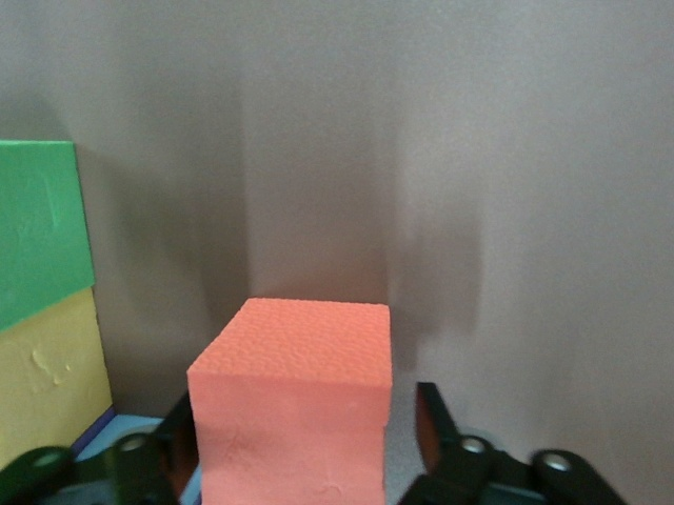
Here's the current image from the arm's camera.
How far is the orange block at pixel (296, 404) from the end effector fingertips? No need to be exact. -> 6 cm.
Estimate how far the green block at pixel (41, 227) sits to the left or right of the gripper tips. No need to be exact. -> 10 cm to the left.
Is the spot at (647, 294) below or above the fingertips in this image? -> Above.
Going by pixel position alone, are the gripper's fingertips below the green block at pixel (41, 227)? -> Yes.
